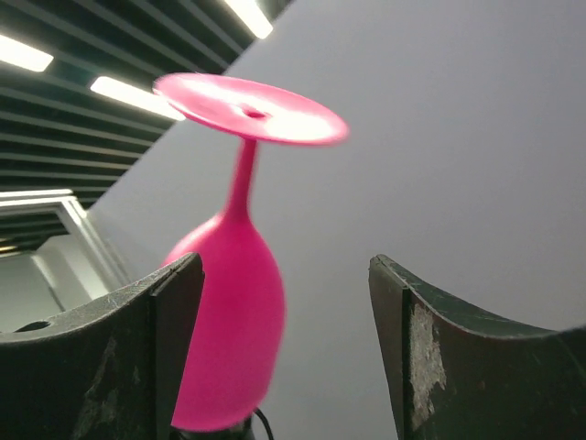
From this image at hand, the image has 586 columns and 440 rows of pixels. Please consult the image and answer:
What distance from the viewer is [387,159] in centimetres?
55.1

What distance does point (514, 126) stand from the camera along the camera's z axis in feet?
1.610

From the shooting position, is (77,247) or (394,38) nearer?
(394,38)

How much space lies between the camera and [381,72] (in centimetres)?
54.2

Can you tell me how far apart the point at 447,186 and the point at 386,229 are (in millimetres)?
109

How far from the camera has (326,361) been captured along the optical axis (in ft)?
2.031

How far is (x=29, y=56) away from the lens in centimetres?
168.0

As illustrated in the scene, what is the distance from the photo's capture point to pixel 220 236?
6.41 inches

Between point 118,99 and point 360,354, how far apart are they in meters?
2.454

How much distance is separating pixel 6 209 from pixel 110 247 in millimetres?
187

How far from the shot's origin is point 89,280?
3274mm

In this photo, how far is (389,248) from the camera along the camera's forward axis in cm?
56.4

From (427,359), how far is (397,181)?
48.6cm

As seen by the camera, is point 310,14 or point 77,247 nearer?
point 310,14

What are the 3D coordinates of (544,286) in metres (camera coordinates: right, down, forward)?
(0.342, 0.096, 0.498)

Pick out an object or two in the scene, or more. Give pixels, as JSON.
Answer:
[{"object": "glass", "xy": [233, 321]}]

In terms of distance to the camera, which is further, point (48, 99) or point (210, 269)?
point (48, 99)

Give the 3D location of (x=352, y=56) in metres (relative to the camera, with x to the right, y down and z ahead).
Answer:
(0.081, -0.249, 0.554)
